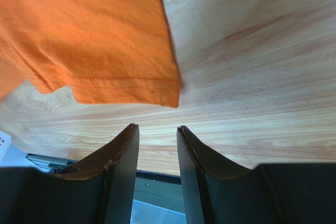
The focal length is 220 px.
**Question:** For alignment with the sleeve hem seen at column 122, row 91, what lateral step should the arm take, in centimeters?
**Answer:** 2.6 cm to the left

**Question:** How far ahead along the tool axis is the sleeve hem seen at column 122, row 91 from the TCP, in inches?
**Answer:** 1.1 in

